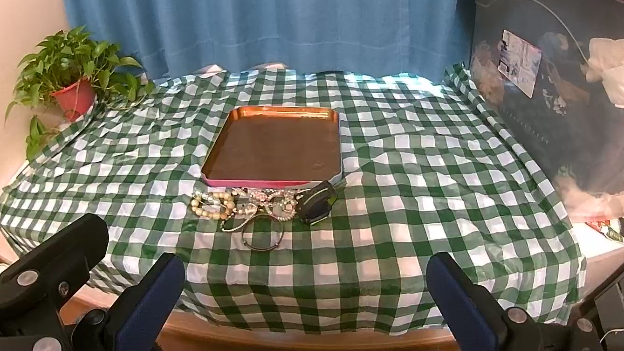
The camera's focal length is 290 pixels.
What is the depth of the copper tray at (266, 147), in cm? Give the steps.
True span ≈ 25.7 cm
Opposite edges: (212, 146), (339, 148)
Span in the image = √((339 - 212)² + (148 - 146)²) = 127 px
Depth = focal length · true span / span in the image = 290 · 25.7 / 127 = 58.7 cm
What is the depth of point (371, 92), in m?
0.74
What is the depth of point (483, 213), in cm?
41.7
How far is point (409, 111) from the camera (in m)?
0.67
